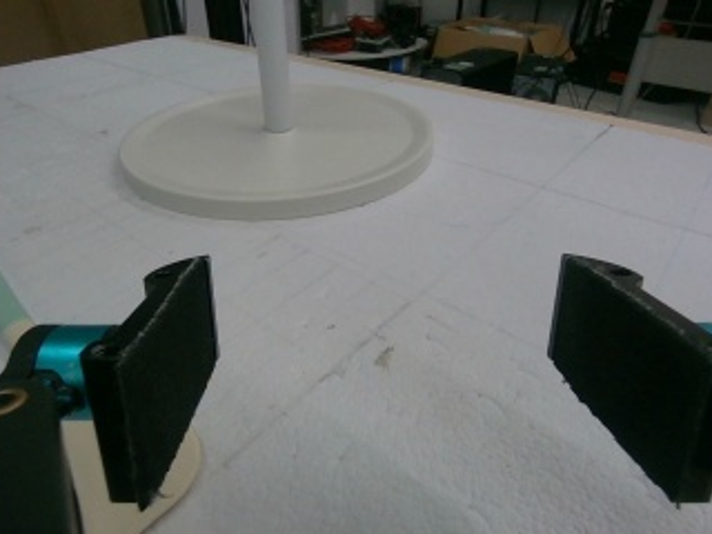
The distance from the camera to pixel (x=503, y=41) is 234.6cm.
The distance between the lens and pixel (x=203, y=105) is 37.2cm.
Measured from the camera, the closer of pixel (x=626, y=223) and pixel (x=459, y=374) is pixel (x=459, y=374).
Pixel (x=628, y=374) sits 8.0cm from the camera.
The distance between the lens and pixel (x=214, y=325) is 10.4cm.
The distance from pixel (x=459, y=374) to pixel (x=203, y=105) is 30.3cm.
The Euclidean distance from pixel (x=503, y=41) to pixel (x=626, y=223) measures 241.8cm.
